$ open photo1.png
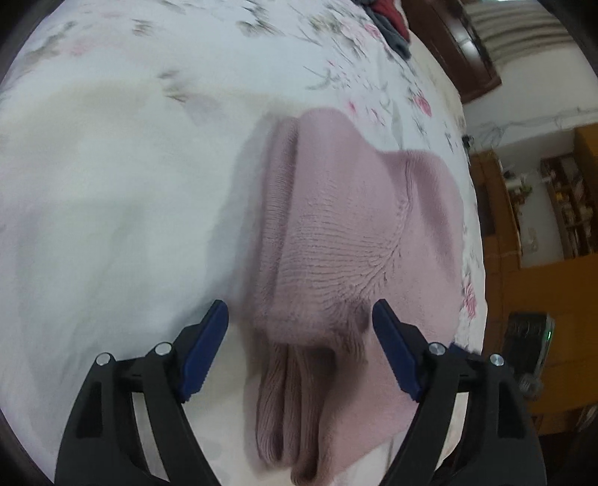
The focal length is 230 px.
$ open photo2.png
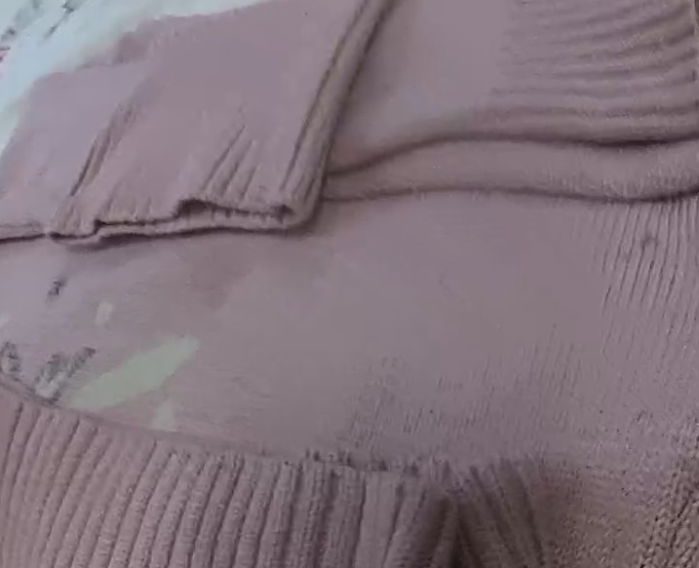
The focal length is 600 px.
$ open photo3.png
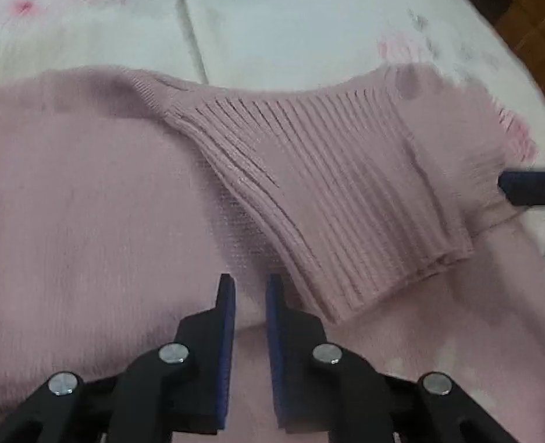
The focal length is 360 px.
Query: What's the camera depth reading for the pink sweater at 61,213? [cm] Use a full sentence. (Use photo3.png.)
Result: Relative to the camera, the pink sweater at 61,213 sits at a depth of 14.1 centimetres.
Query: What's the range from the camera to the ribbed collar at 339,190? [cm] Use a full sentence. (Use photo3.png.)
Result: The distance from the camera to the ribbed collar at 339,190 is 19.3 centimetres.
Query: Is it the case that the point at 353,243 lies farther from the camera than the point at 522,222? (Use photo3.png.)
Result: no
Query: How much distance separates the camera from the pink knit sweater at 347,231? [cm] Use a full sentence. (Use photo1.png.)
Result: The distance from the camera to the pink knit sweater at 347,231 is 11.7 centimetres.
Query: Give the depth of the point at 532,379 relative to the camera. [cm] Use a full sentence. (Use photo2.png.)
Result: The point at 532,379 appears at a camera distance of 12.8 centimetres.
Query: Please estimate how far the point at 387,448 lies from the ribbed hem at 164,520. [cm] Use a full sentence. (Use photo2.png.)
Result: Between the point at 387,448 and the ribbed hem at 164,520, the distance is 6.7 centimetres.
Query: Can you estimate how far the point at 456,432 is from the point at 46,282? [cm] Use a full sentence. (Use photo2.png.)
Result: The distance from the point at 46,282 to the point at 456,432 is 23.4 centimetres.
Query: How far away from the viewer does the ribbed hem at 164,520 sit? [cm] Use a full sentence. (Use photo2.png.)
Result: The picture puts the ribbed hem at 164,520 at a depth of 15.1 centimetres.
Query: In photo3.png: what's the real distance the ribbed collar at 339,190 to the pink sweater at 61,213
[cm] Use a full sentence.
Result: The distance of the ribbed collar at 339,190 from the pink sweater at 61,213 is about 14.2 centimetres.
